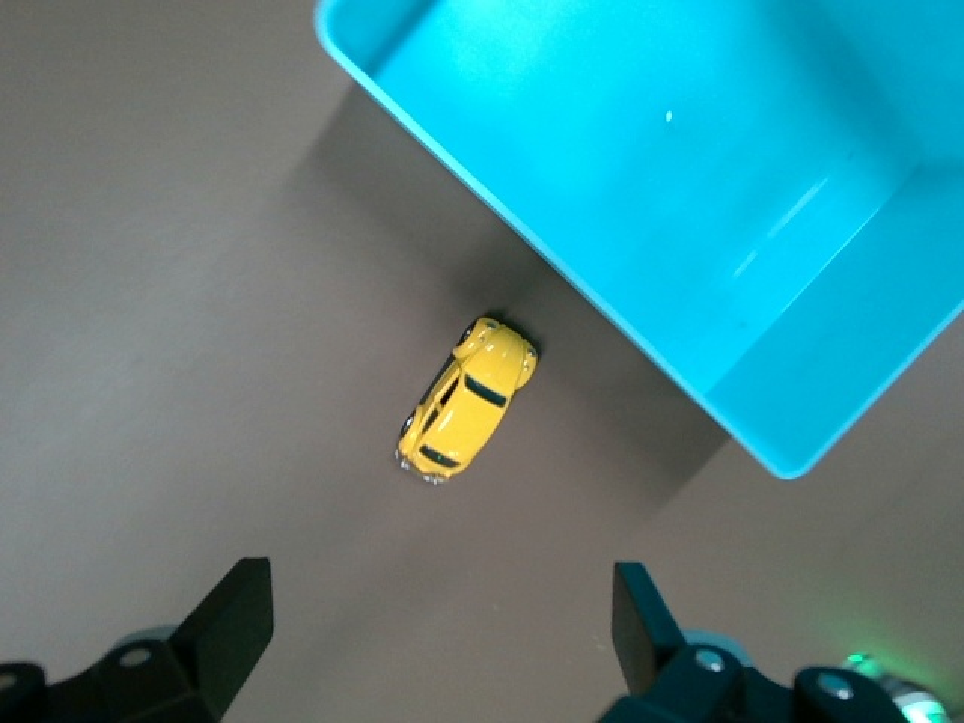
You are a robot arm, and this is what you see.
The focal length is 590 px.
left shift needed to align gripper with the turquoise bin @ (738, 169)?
no
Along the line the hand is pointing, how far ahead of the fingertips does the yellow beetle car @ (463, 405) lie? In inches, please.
roughly 7.1in
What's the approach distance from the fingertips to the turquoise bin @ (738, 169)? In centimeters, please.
roughly 22.0cm
